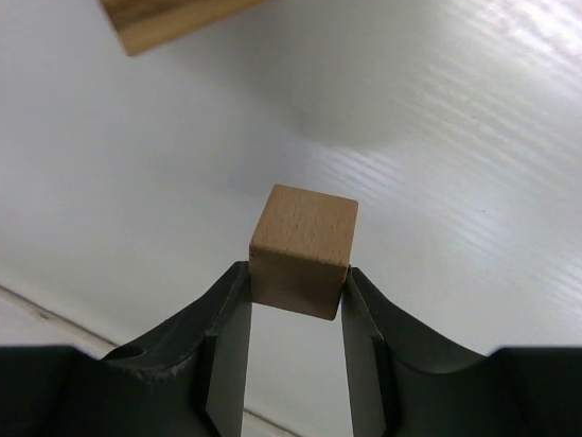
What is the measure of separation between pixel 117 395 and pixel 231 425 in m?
0.063

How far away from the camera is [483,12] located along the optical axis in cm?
14.5

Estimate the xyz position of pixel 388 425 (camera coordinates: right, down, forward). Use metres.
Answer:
(0.016, 0.033, 0.066)

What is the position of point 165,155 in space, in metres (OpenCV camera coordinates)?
(-0.063, -0.032, 0.210)

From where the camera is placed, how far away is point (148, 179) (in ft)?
0.725

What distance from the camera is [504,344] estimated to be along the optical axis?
0.226m

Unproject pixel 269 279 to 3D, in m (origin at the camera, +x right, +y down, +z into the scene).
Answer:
(-0.007, 0.019, 0.133)

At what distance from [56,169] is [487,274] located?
0.771 feet

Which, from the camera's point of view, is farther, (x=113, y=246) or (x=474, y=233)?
(x=113, y=246)

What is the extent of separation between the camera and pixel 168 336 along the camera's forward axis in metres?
0.083

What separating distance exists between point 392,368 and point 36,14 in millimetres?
210

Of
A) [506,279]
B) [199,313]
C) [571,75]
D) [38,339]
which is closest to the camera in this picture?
[199,313]

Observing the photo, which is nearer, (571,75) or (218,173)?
(571,75)

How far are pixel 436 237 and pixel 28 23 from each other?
213mm

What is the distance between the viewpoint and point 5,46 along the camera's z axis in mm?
197

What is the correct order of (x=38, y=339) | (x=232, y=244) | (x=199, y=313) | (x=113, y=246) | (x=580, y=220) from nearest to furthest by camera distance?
(x=199, y=313)
(x=580, y=220)
(x=232, y=244)
(x=113, y=246)
(x=38, y=339)

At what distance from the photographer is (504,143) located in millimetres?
169

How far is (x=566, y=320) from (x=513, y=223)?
2.66 inches

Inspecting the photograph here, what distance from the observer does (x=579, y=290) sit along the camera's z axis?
197mm

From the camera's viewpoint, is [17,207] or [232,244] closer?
[232,244]

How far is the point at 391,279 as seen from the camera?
0.721ft

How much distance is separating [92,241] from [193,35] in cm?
14.6

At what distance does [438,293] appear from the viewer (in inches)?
8.59
